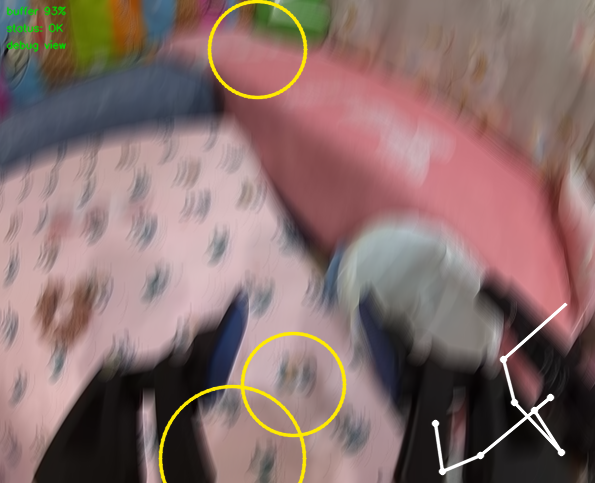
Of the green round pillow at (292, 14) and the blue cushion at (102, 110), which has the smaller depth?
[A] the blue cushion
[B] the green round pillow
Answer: [A]
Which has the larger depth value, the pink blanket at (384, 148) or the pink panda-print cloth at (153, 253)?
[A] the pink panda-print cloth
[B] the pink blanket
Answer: [B]
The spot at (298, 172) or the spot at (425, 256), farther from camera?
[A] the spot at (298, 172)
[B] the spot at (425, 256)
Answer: [A]
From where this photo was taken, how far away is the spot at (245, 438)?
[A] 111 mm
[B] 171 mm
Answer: [B]
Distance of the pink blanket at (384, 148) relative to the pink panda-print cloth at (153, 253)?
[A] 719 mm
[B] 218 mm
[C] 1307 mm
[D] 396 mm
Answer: [D]
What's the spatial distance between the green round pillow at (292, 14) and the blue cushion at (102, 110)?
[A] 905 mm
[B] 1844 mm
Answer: [A]
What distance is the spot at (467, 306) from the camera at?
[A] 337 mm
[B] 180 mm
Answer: [A]
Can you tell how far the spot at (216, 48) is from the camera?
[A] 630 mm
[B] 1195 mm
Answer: [A]
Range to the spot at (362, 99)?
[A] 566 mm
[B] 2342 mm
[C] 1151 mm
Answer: [A]
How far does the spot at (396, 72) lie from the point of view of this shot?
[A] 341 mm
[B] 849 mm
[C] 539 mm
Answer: [B]
